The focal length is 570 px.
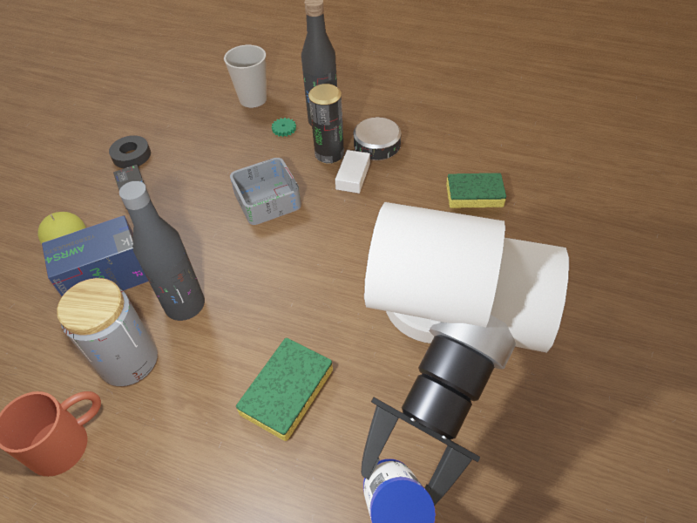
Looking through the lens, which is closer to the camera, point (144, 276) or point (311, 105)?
point (144, 276)

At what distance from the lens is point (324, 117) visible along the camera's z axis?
0.927 metres

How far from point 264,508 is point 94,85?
3.105 feet

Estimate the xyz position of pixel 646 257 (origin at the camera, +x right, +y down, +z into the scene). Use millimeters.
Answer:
(450, -6, 859)

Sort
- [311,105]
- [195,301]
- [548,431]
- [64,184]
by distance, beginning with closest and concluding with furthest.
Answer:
1. [548,431]
2. [195,301]
3. [311,105]
4. [64,184]

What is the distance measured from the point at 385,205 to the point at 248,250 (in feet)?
1.283

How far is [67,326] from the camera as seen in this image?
0.646 metres

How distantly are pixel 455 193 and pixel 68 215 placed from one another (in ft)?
1.991

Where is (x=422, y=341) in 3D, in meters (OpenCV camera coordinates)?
(0.102, 0.109, 0.775)

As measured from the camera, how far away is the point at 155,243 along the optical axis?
0.696 meters

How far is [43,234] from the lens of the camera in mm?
855

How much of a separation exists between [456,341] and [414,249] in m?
0.103

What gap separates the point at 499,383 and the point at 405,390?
4.85 inches

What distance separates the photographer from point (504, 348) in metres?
0.543

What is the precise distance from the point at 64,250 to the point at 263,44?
0.693m

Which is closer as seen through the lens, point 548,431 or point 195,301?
point 548,431

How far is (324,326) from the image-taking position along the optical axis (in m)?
0.801

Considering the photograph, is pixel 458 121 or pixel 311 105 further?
pixel 458 121

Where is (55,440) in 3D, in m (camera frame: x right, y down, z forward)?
(-0.331, 0.202, 0.642)

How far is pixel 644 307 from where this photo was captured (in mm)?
804

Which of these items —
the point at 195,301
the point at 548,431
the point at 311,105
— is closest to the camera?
the point at 548,431

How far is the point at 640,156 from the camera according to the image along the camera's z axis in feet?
3.274

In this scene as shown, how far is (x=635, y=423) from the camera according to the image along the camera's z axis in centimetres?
70.0
